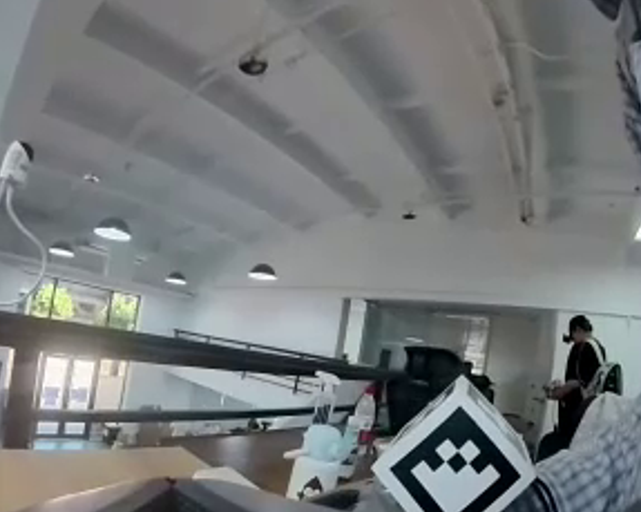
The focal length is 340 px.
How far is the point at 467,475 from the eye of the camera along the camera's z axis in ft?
0.529

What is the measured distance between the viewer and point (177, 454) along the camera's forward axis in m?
0.644

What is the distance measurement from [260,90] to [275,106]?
0.304 metres

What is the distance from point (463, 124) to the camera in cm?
378.9

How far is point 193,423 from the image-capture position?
96.1 centimetres

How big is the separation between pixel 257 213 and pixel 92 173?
114.34 inches

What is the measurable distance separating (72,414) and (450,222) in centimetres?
587.2

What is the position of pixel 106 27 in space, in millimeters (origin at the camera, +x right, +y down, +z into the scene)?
(-1719, -2234, 2468)

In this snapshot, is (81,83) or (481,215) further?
(481,215)

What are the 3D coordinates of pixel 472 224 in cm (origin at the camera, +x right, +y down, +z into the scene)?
(238.5, -51.4, 563.9)

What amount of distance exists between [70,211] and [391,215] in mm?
5610

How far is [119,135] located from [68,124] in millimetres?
704

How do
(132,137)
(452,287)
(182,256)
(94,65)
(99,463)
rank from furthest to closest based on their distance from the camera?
(182,256) > (452,287) > (132,137) > (94,65) > (99,463)

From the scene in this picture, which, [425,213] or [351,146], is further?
[425,213]

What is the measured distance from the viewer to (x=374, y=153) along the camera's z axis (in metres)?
4.589

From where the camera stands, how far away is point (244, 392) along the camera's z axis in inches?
203.50

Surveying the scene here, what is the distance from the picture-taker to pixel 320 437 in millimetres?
568

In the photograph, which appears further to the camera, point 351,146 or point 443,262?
point 443,262

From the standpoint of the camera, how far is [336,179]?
5.210m

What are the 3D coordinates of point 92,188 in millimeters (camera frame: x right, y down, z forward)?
(-3669, -1295, 4797)

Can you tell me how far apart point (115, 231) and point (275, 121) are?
244.5 cm

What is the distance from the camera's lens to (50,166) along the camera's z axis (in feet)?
13.392

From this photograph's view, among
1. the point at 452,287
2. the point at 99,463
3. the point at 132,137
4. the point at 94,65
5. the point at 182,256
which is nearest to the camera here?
the point at 99,463
